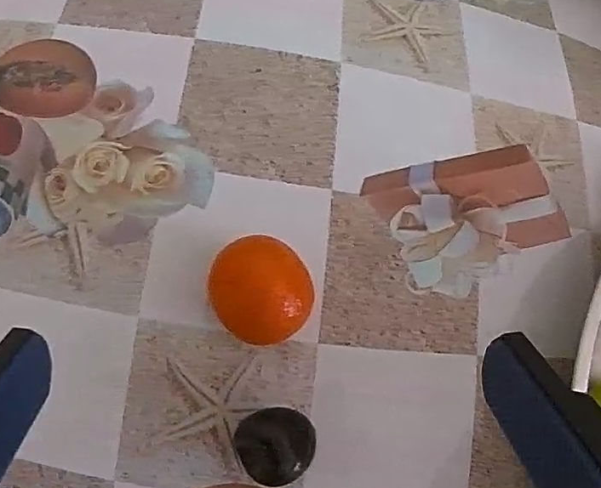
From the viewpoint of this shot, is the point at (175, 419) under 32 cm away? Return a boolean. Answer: True
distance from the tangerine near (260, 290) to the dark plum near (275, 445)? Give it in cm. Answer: They're about 5.1 cm apart.
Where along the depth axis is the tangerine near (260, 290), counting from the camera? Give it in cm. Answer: Roughly 16.2 cm from the viewpoint.
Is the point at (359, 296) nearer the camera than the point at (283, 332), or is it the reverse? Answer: The point at (283, 332) sits closer.
